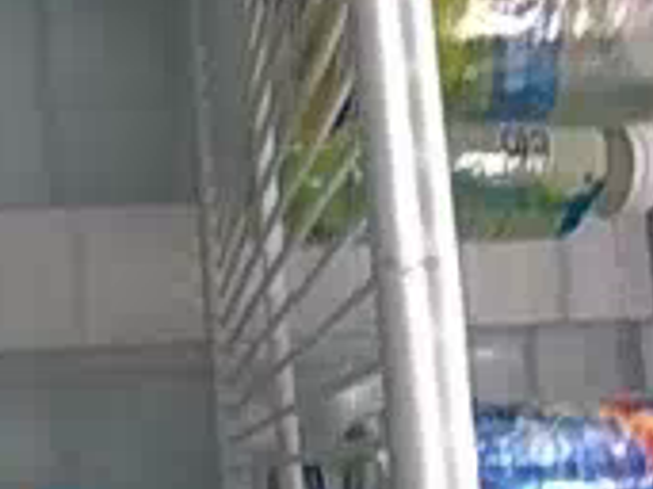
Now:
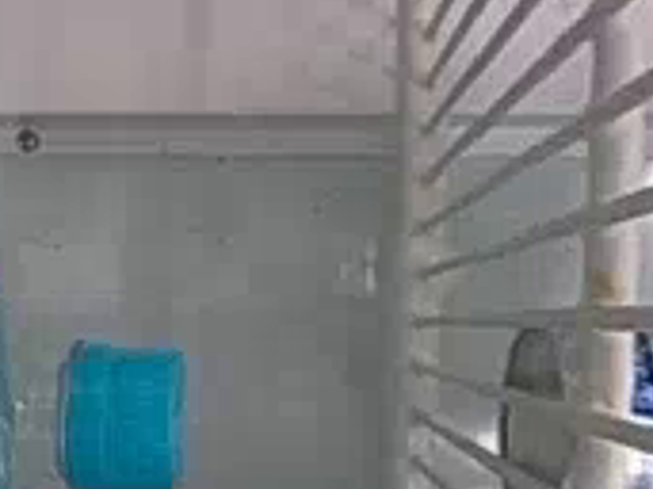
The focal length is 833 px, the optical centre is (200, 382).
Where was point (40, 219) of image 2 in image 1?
out of view
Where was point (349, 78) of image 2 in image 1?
[176, 319]
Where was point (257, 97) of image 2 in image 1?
[119, 334]
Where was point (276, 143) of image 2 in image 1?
[133, 362]
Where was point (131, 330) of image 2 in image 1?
out of view
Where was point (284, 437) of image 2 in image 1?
out of view
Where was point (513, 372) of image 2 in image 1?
out of view
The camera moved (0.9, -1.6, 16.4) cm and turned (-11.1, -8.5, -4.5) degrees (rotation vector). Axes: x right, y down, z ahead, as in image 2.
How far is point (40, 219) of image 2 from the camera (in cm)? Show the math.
In image 1: out of view, so can't triangulate
Depth ≈ 32.7 cm
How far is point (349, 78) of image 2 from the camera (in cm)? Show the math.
In image 1: (176, 319)
Lens distortion: small
Without the rotation = (176, 319) rotated by (11.1, 8.5, 4.5) degrees = (313, 154)
Disparity in y = 154 - 78 = 76 px
Pixels from centre = 154 - 382 = -228 px
Depth = (focal length × move down - pixels from centre × move ahead) / disparity = (833 × (-1.6) - (-228) × 16.4) / 76 = (-1332.8 - (-3739.2)) / 76 = 2406.4 / 76 = 31.7 cm
